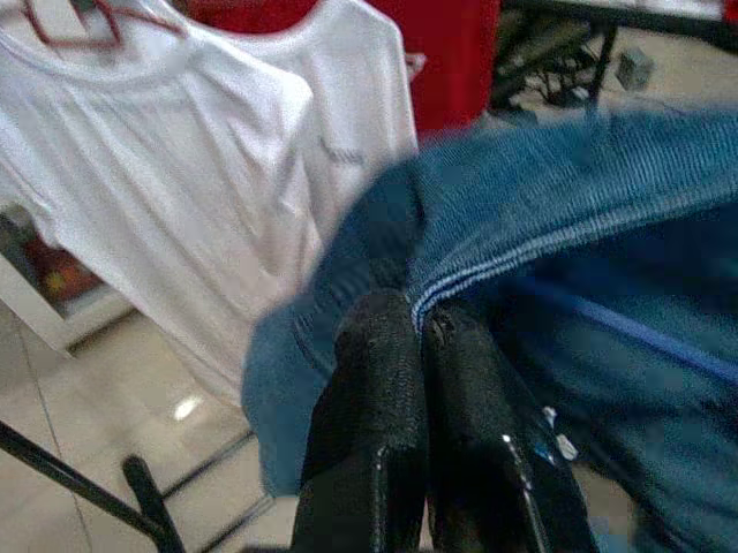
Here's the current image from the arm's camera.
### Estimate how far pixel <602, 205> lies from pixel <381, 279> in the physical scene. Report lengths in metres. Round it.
0.06 m

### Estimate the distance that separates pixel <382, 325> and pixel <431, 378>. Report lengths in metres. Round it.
0.01 m

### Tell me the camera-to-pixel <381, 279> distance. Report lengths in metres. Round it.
0.13 m

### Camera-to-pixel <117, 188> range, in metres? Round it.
0.46 m

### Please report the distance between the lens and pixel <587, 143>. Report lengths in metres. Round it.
0.10 m

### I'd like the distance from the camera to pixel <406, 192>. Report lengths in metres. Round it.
0.12 m

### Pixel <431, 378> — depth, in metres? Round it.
0.07 m

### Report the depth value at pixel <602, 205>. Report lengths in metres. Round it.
0.09 m

